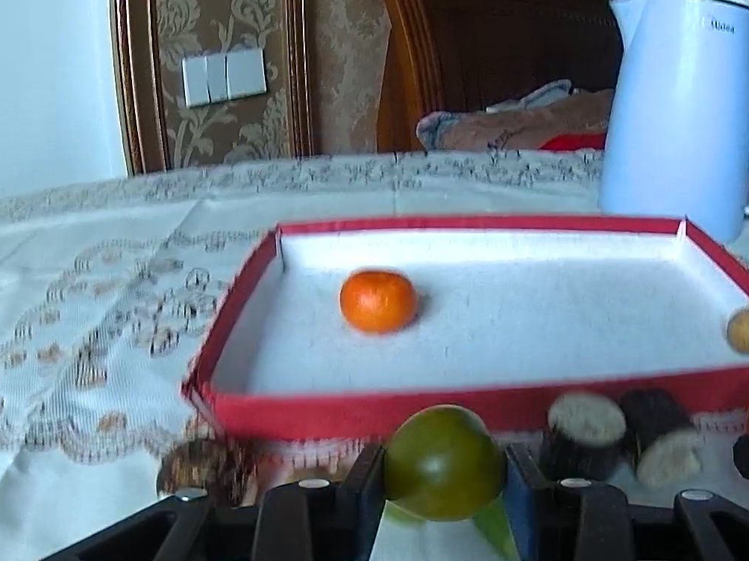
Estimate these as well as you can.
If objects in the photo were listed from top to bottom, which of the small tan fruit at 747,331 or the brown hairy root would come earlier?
The small tan fruit.
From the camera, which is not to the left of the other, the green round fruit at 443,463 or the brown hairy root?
The green round fruit.
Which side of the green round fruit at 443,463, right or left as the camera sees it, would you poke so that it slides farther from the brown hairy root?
Left.
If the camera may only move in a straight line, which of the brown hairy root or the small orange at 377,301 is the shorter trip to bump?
The brown hairy root.
